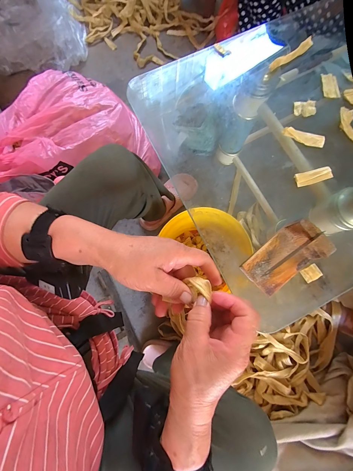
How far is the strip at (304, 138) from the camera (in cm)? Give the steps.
Edges: (282, 131), (324, 143)
Physical span ≈ 7.5 cm
Apparent span = √((324 − 282)² + (143 − 131)²) = 44 px
Focal length ≈ 220 px
Distance from the camera = focal length × physical span / apparent span = 220 × 7.5 / 44 = 37.5 cm
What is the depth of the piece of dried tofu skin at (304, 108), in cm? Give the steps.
Edges: (293, 108), (316, 108)
Physical span ≈ 4.2 cm
Apparent span = 316 − 293 = 23 px
Distance from the camera = focal length × physical span / apparent span = 220 × 4.2 / 23 = 40.2 cm
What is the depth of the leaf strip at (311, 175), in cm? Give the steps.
Edges: (295, 181), (332, 172)
Physical span ≈ 6.4 cm
Apparent span = √((332 − 295)² + (181 − 172)²) = 38 px
Distance from the camera = focal length × physical span / apparent span = 220 × 6.4 / 38 = 37.1 cm
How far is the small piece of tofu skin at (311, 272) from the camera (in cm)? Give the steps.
Edges: (303, 278), (319, 268)
Physical span ≈ 3.0 cm
Apparent span = √((319 − 303)² + (278 − 268)²) = 19 px
Distance from the camera = focal length × physical span / apparent span = 220 × 3.0 / 19 = 34.7 cm
